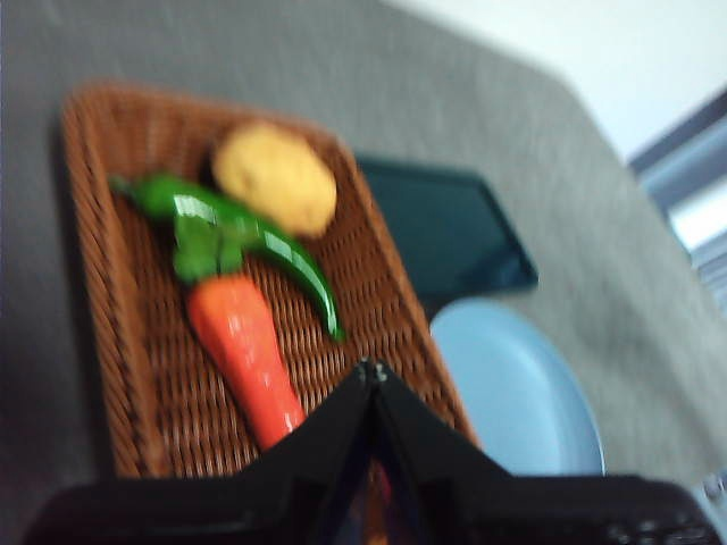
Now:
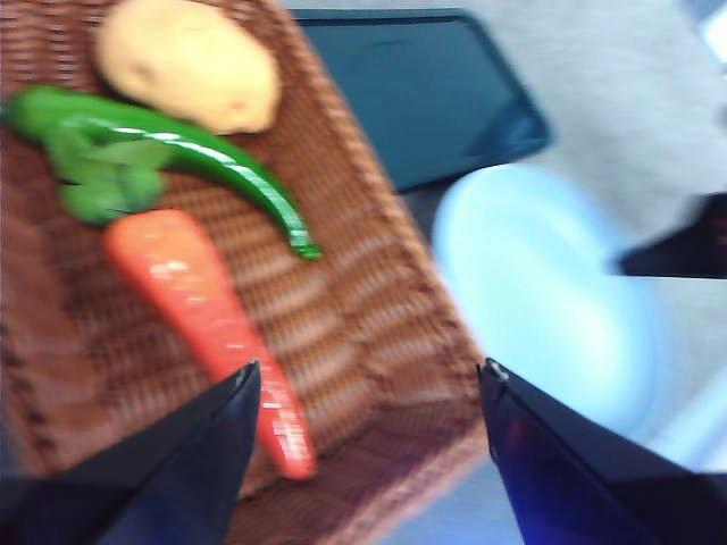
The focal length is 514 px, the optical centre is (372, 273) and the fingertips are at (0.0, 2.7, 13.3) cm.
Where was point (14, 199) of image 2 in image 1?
[127, 256]
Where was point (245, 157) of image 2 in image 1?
[305, 253]
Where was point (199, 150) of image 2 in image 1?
[273, 239]
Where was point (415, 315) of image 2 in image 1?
[424, 393]
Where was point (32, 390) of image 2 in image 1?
[136, 394]
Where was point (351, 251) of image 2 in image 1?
[375, 337]
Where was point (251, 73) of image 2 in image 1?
[321, 192]
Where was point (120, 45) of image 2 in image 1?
[235, 160]
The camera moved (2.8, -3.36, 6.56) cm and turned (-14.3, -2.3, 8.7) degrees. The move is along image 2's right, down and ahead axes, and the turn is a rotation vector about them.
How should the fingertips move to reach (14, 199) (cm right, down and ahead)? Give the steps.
Same point in image 1: (127, 256)
Lens distortion: small
Without the rotation = (127, 256) rotated by (14.3, 2.3, -8.7) degrees = (135, 163)
Shift in x = 135 - 14 = 121 px
Pixels from centre = 135 - 372 = -237 px
Depth = (focal length * move right - pixels from centre * move ahead) / shift = (514 * 2.8 - (-237) * 6.56) / 121 = (1439.2 - (-1554.72)) / 121 = 2993.92 / 121 = 24.7 cm
Right of the camera = (x - centre x) * depth / focal length = (14 - 372) * 24.7 / 514 = -17.2 cm
Down from the camera = (y - centre y) * depth / focal length = (199 - 273) * 24.7 / 514 = -3.6 cm
Offset = (right, down, depth) - fingertips = (-17.2, -3.6, 24.7) - (0.0, 2.7, 13.3) = (-17.2, -6.3, 11.4) cm
If I closed now, would that point be between the fingertips? no
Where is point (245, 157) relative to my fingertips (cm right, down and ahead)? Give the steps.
Same point in image 1: (305, 253)
Lens distortion: small
Without the rotation = (305, 253) rotated by (14.3, 2.3, -8.7) degrees = (311, 131)
Shift in x = 311 - 245 = 66 px
Pixels from centre = 311 - 372 = -61 px
Depth = (focal length * move right - pixels from centre * move ahead) / shift = (514 * 2.8 - (-61) * 6.56) / 66 = (1439.2 - (-400.16)) / 66 = 1839.36 / 66 = 27.9 cm
Right of the camera = (x - centre x) * depth / focal length = (245 - 372) * 27.9 / 514 = -6.9 cm
Down from the camera = (y - centre y) * depth / focal length = (157 - 273) * 27.9 / 514 = -6.3 cm
Offset = (right, down, depth) - fingertips = (-6.9, -6.3, 27.9) - (0.0, 2.7, 13.3) = (-6.9, -9.0, 14.6) cm
If I closed now, would that point be between the fingertips? no
